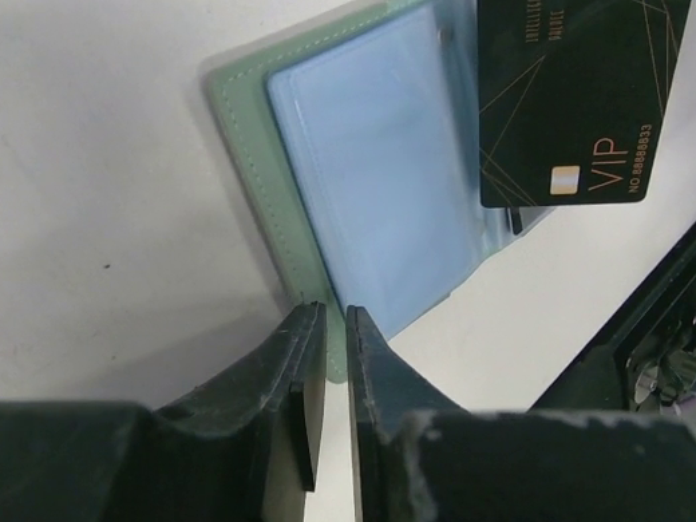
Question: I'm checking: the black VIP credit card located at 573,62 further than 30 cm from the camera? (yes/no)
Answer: no

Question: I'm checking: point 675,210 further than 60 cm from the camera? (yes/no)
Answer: no

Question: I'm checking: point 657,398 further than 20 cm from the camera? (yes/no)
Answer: yes

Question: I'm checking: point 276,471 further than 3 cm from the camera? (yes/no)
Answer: yes

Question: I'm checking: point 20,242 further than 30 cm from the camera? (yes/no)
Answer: no

